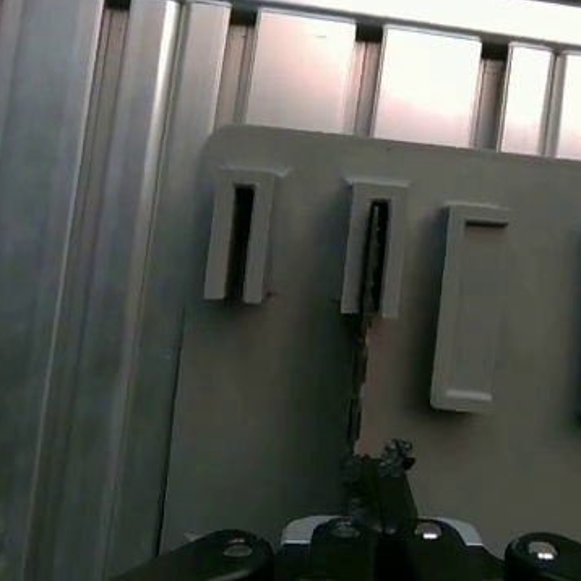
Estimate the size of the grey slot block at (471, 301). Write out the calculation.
Real size ≈ 5.9 cm
Endpoints: (461, 411), (480, 205)
Size in pixels = √((480 − 461)² + (411 − 205)²) = 207 px
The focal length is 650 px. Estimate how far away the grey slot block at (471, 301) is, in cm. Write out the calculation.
Depth = focal length × real size / size in pixels = 650 × 5.9 / 207 = 18.5 cm
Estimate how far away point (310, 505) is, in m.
0.193
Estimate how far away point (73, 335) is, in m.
0.194
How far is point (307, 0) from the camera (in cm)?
19.7
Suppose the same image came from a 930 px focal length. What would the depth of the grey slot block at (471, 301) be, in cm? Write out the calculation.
Depth = focal length × real size / size in pixels = 930 × 5.9 / 207 = 26.5 cm
